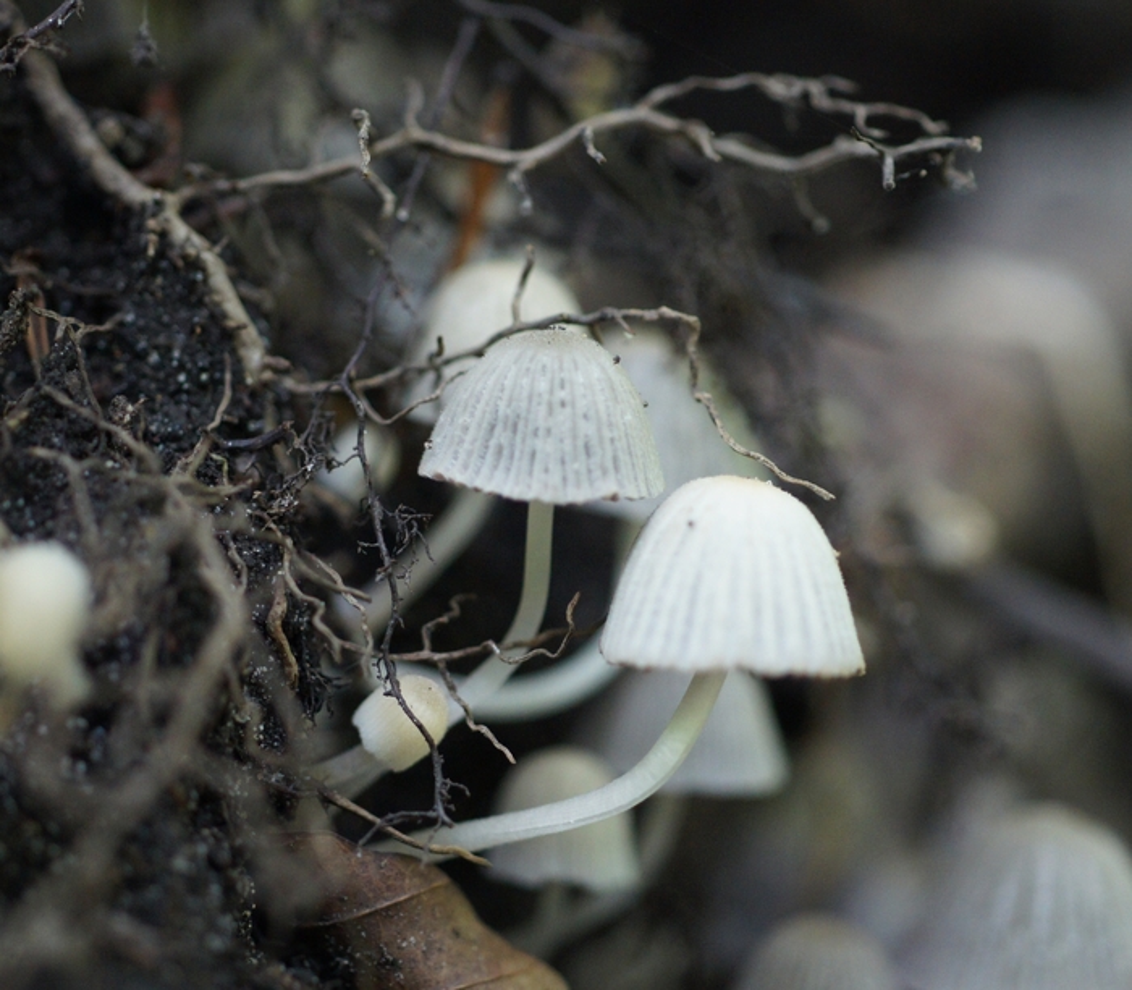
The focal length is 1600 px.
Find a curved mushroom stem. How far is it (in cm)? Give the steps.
Position in the image: (600, 798)
Edges: (380, 846), (723, 678)
Apparent size = √((723 - 380)² + (846 - 678)²) = 382 px
Real size ≈ 1.6 cm
Distance from the camera = focal length · real size / apparent size = 1600 · 1.6 / 382 = 6.7 cm
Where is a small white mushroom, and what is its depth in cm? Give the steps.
Position in the image: (701, 633)
Edges: (474, 850), (807, 510)
Apparent size = √((807 - 474)² + (850 - 510)²) = 476 px
Real size ≈ 1.8 cm
Distance from the camera = focal length · real size / apparent size = 1600 · 1.8 / 476 = 6.1 cm
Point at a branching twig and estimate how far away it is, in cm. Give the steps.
Position in the image: (673, 125)
Edges: (188, 190), (977, 138)
Apparent size = √((977 - 188)² + (190 - 138)²) = 791 px
Real size ≈ 3.9 cm
Distance from the camera = focal length · real size / apparent size = 1600 · 3.9 / 791 = 7.9 cm
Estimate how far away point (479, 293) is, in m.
0.080
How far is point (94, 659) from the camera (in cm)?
5.7
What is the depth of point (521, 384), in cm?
6.5
